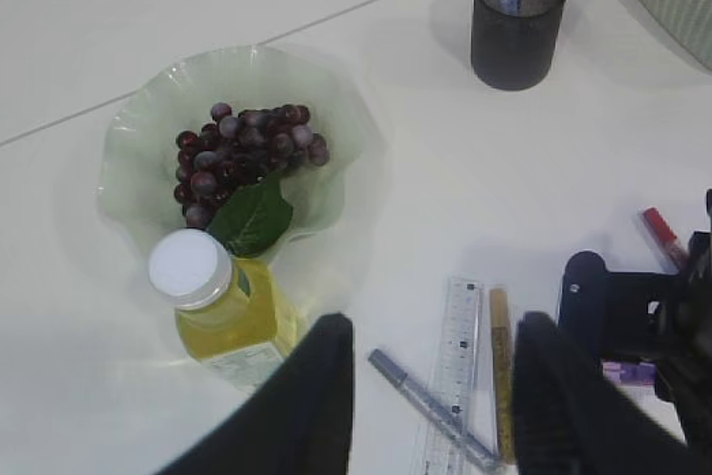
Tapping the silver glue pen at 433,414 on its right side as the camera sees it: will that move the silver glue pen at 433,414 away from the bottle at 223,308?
No

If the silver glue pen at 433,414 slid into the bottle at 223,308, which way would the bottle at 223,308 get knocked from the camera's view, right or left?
Left

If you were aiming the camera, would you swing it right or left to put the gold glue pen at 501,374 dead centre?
Right

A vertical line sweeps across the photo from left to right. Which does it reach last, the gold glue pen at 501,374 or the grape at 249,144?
The gold glue pen

